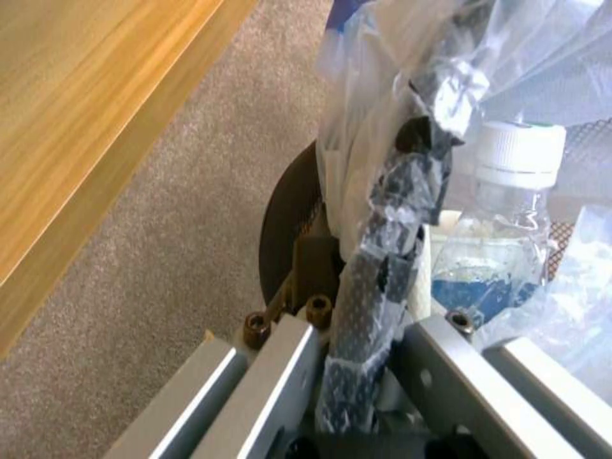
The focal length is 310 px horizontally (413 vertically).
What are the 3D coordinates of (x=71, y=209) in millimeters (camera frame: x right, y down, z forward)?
(-224, -15, 299)

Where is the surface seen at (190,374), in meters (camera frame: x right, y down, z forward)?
(-0.024, 0.023, 0.066)

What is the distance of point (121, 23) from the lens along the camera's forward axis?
35.5cm

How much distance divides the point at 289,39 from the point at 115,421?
0.515m

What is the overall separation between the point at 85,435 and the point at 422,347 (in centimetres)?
38.5

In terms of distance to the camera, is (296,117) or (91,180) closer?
(91,180)

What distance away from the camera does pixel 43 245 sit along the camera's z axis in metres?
0.282

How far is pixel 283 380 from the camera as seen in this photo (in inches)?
2.55

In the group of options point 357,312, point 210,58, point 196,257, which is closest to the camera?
point 357,312

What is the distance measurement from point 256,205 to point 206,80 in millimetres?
171

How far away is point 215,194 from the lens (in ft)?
1.455

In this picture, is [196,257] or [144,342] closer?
[144,342]

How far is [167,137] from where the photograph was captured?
43.6 centimetres

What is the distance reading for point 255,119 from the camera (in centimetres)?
50.2

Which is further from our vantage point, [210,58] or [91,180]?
[210,58]

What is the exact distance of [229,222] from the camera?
440 millimetres

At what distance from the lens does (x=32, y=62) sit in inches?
12.04

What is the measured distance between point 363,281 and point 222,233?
0.382 metres

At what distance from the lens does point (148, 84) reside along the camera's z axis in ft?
1.130

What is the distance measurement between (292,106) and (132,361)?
1.227 feet

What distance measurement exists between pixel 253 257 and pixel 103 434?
0.225 metres

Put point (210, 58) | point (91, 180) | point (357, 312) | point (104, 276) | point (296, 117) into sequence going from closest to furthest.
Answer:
point (357, 312) < point (91, 180) < point (104, 276) < point (210, 58) < point (296, 117)

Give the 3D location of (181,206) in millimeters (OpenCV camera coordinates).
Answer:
(-164, -23, 419)
